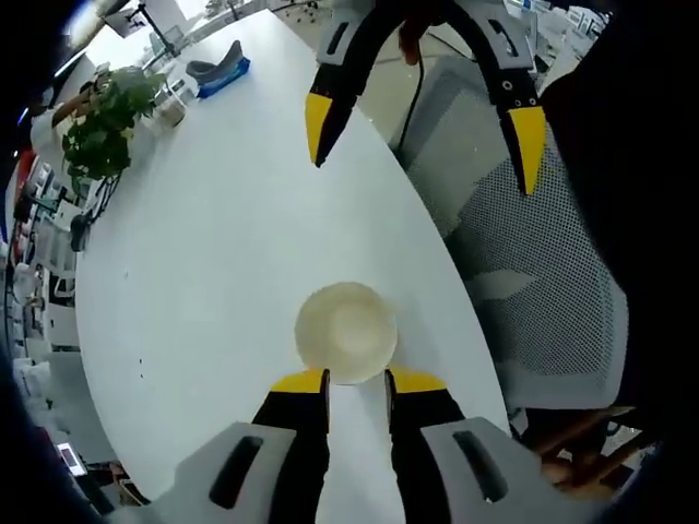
How wide does the hand have to open to take the white paper cup @ (345,332)? Measure in centimeters. Just the number. 7.5
What's the depth to the white paper cup @ (345,332)? Measure in centimeters. Just the number. 16.9
